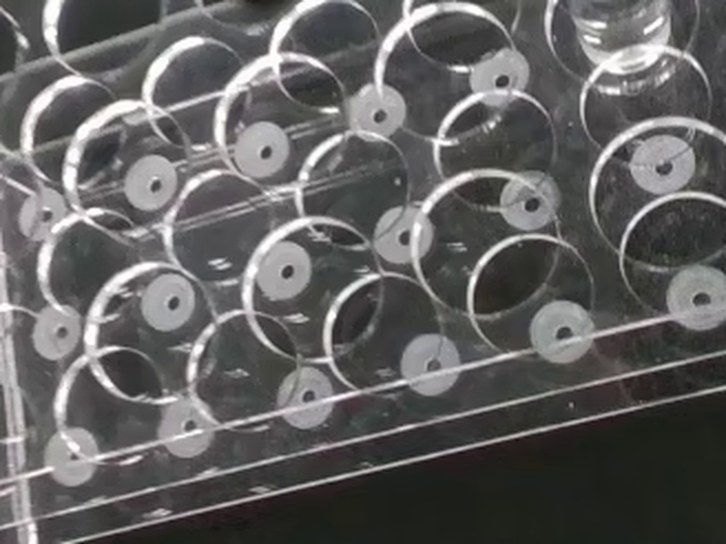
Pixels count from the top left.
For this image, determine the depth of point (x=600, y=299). ~23.8 cm
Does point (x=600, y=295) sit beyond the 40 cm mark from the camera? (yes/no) no
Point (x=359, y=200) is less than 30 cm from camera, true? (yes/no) yes
